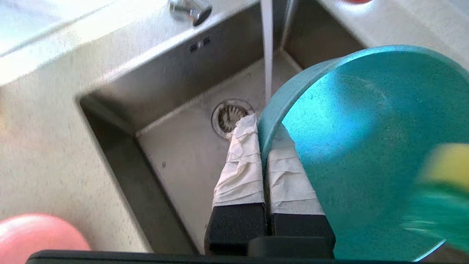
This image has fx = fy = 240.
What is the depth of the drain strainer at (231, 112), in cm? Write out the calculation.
True size ≈ 11.0 cm
Endpoints: (214, 129), (244, 100)
Size in pixels = √((244 - 214)² + (129 - 100)²) = 42 px
Depth = focal length · true size / size in pixels = 240 · 11.0 / 42 = 62.9 cm
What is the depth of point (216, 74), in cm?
60.2
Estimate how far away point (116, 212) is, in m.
0.34
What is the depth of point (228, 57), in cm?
57.6
